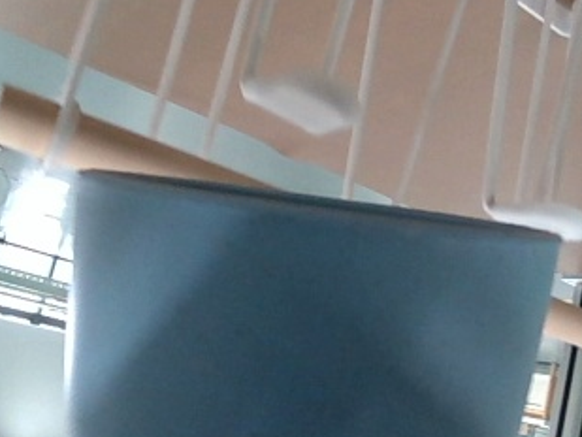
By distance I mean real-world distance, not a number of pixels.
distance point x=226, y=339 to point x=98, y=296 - 0.017 metres
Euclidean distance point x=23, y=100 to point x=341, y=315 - 0.112 metres
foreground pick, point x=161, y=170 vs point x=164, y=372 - point x=164, y=372
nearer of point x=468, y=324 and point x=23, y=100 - point x=468, y=324
